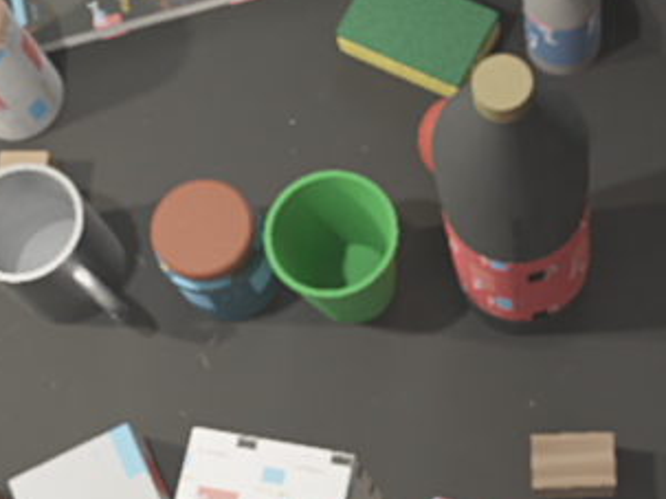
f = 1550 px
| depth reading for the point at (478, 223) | 854 millimeters. |
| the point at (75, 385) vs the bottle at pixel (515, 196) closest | The bottle at pixel (515, 196). |
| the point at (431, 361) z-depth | 1056 millimeters. |
